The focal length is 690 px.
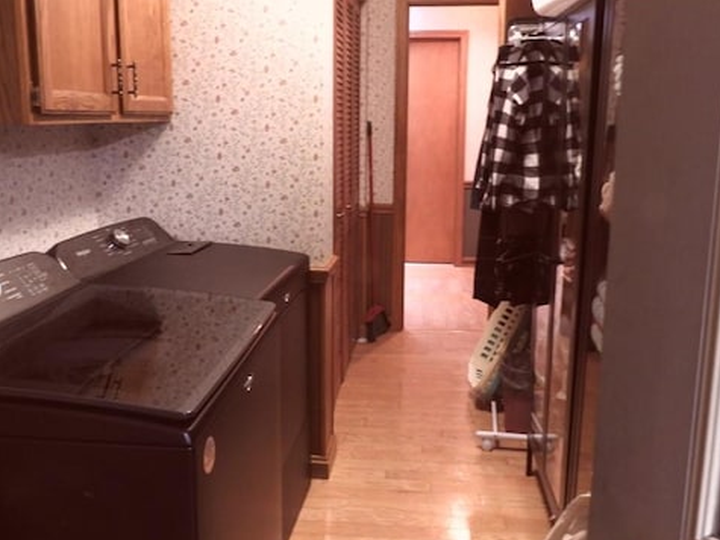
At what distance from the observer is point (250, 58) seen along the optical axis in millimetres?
2433

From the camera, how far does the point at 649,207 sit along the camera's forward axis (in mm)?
679

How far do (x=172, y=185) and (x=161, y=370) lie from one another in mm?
1341

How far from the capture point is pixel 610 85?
175 centimetres

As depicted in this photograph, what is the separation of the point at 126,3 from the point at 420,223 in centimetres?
458

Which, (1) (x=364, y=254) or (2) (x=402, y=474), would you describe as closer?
(2) (x=402, y=474)

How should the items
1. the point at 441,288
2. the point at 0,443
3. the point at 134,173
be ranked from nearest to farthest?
the point at 0,443, the point at 134,173, the point at 441,288

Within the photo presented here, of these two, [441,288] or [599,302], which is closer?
[599,302]

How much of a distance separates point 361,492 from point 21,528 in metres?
1.57

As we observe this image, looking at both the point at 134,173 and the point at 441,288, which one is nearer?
the point at 134,173

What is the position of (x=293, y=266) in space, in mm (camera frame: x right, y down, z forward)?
(-222, -13, 2291)

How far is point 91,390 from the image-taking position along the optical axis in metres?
1.21

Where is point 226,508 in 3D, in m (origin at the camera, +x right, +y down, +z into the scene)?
(-0.26, 0.46, 1.35)

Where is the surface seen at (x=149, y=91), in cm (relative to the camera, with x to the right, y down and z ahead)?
(-68, -57, 218)

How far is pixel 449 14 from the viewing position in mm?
5953

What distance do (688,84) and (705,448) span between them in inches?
13.2

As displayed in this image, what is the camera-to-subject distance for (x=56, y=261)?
1.95 meters

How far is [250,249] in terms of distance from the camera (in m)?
2.44

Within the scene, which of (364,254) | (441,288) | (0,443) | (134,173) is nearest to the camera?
(0,443)

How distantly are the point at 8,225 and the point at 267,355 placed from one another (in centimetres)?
87

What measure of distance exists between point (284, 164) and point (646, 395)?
197cm

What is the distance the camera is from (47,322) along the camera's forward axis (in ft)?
5.27

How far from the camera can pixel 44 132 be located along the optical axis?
7.02 ft
